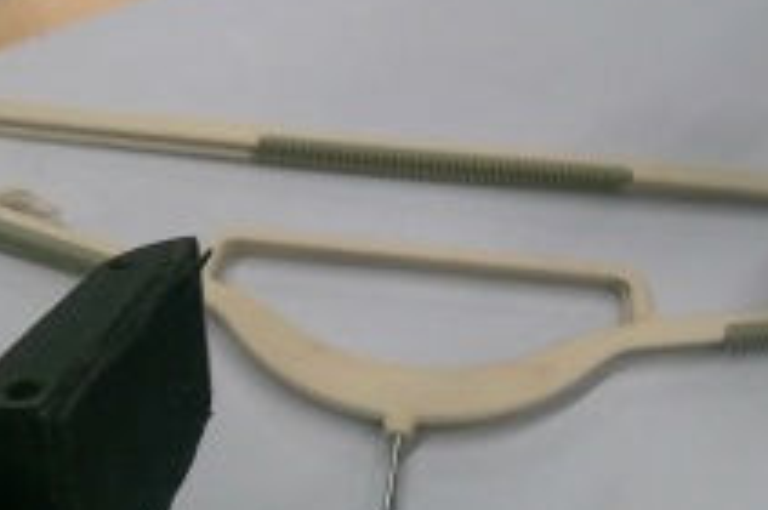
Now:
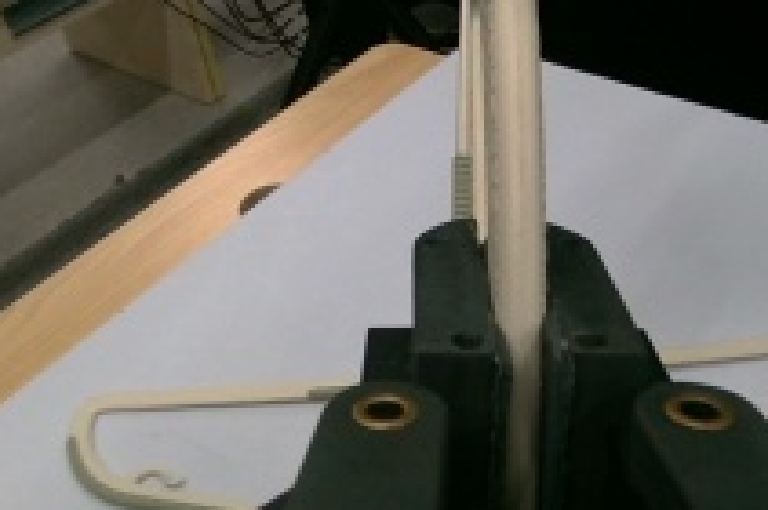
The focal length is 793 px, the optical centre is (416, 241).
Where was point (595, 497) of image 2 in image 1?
on the gripper
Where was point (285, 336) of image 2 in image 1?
[238, 90]
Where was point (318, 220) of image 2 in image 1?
out of view
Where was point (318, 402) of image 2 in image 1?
[260, 163]
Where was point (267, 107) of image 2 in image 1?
out of view
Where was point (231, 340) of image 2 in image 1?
[167, 83]
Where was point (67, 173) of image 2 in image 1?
hidden
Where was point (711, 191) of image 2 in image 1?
out of view
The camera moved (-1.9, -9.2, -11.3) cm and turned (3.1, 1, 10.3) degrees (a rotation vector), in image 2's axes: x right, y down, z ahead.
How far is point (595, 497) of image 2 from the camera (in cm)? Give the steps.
Match in image 1: it moves with the camera, so can't triangulate
Depth by eye ~ 7.9 cm
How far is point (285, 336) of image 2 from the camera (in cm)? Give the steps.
Match in image 1: (238, 90)
Lens distortion: small
Without the rotation = (238, 90) rotated by (-3.1, -1, -10.3) degrees = (205, 169)
Disparity in y = 169 - 336 = -167 px
Pixels from centre = 169 - 241 = -72 px
Depth = (focal length * move down - pixels from centre * move ahead) / disparity = (793 * (-9.2) - (-72) * (-11.3)) / (-167) = (-7295.6 - 813.6) / (-167) = -8109.2 / (-167) = 48.6 cm
